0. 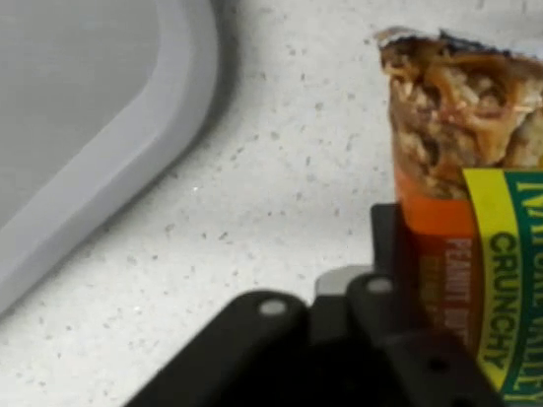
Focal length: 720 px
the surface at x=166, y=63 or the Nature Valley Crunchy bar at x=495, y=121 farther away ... The surface at x=166, y=63
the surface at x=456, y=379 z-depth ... 0.09 meters
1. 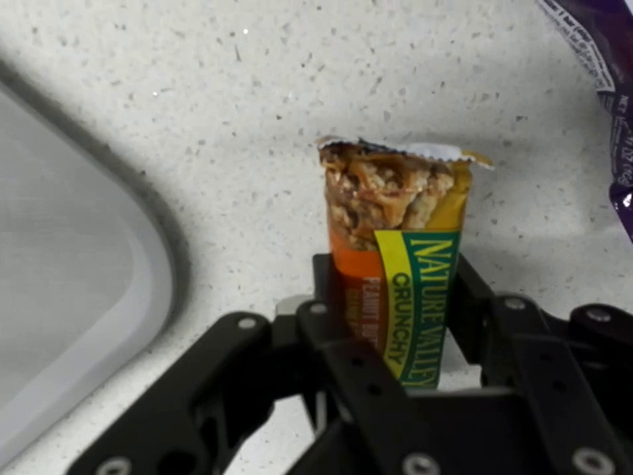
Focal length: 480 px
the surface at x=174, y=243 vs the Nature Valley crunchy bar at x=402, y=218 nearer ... The Nature Valley crunchy bar at x=402, y=218
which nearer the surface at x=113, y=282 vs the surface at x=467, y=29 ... The surface at x=467, y=29
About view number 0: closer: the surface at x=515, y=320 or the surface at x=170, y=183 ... The surface at x=515, y=320
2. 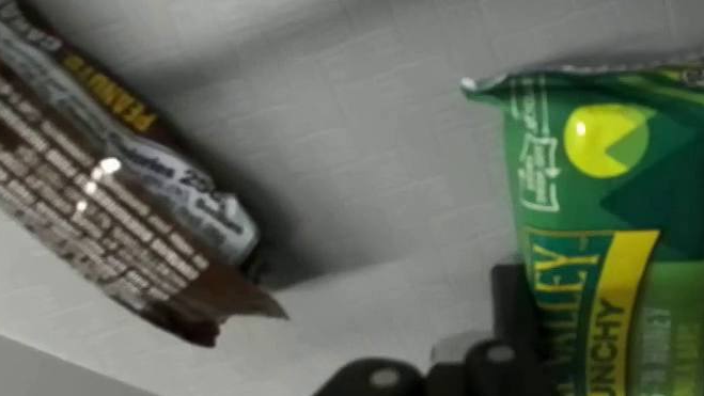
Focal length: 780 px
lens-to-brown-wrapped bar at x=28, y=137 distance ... 0.14 meters
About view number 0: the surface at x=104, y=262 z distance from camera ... 0.29 meters
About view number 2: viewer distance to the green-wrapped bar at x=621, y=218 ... 0.14 meters
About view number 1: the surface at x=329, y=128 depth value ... 0.18 meters
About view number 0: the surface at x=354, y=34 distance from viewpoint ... 0.23 meters
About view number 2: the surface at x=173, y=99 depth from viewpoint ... 0.17 meters
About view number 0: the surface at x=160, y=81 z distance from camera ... 0.24 meters
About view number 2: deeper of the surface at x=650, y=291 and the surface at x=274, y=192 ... The surface at x=274, y=192
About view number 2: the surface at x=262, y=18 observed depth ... 0.16 meters
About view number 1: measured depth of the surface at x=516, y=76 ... 0.18 meters
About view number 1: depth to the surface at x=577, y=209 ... 0.21 meters
